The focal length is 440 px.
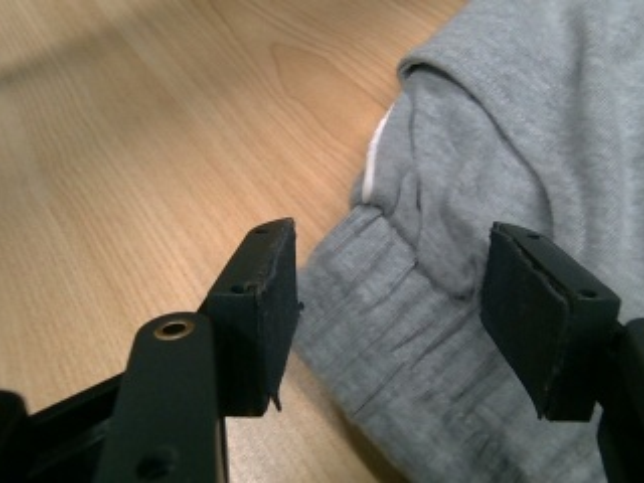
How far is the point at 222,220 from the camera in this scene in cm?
14.6

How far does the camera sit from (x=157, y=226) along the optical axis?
149 mm

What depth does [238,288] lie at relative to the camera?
0.243 feet

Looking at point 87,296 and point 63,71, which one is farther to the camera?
point 63,71

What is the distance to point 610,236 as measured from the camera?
0.359ft

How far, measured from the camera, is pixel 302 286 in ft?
0.411

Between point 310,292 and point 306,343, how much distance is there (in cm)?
1.4

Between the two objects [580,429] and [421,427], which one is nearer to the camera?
[580,429]

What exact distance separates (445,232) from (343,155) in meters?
0.048

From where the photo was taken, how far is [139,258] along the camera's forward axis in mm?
144

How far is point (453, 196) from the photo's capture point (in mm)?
125

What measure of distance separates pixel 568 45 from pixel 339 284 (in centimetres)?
11.5

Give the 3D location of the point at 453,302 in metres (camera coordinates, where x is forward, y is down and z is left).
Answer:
(0.118, 0.017, -0.036)

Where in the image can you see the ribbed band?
[383,323]

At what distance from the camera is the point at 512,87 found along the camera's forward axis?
0.137 meters

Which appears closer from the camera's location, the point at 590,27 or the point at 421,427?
the point at 421,427

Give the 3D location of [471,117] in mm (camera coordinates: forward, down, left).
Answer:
(134, -39, -47)

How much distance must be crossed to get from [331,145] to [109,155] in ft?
0.275
